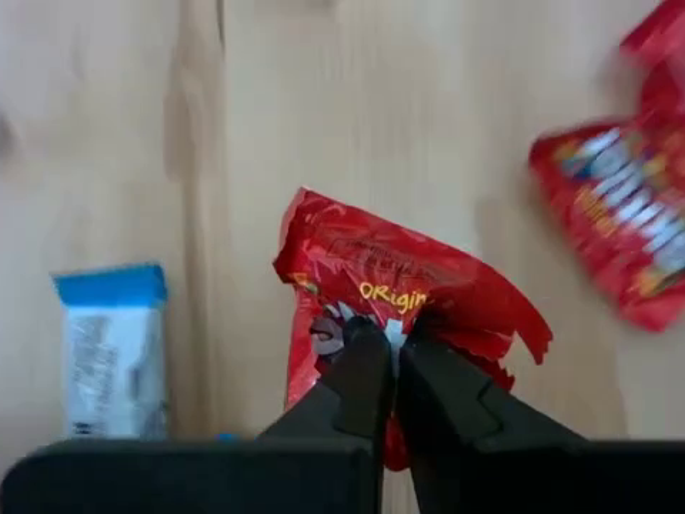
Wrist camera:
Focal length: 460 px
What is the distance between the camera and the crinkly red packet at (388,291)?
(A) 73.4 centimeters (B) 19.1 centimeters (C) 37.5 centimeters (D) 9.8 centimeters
D
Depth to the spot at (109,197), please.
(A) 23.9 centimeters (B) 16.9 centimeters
B
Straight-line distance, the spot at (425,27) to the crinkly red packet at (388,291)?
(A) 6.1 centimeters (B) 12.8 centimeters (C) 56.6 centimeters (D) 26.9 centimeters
B
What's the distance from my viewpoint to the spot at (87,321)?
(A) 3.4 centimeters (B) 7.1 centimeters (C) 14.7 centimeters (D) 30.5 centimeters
C
